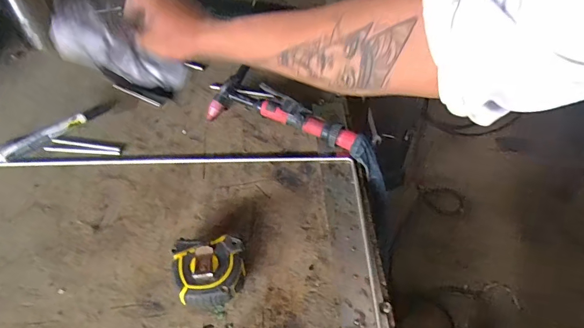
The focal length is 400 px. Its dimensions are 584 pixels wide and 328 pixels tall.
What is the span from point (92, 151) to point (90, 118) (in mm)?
63

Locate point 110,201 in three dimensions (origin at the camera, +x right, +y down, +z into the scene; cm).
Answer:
(-21.9, 4.6, 48.7)

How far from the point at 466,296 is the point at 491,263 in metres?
0.144

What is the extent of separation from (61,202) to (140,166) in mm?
99

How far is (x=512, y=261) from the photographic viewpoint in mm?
1244

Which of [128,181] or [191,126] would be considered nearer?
[128,181]

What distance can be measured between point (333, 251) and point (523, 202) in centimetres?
129.0

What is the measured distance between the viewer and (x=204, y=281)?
0.385 m

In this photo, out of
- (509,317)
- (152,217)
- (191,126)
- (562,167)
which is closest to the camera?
(152,217)

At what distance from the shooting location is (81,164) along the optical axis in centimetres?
52.4

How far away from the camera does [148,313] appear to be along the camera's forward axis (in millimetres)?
402

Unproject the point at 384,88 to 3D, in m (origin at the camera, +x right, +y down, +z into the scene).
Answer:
(0.076, -0.063, 0.333)

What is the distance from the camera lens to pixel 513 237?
1.321 m

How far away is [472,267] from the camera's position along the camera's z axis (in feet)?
3.988

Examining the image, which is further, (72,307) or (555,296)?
(555,296)

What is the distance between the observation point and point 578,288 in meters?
1.189

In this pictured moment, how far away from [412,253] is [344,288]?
885 mm

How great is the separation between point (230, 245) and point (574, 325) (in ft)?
3.815

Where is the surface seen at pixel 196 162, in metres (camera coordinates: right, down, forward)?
(-0.123, -0.002, 0.519)

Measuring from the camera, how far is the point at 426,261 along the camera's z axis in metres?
1.214

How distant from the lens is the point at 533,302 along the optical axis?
1.160 m

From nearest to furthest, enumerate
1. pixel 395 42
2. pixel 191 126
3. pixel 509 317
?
pixel 395 42 < pixel 191 126 < pixel 509 317

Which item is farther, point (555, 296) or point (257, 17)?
point (555, 296)
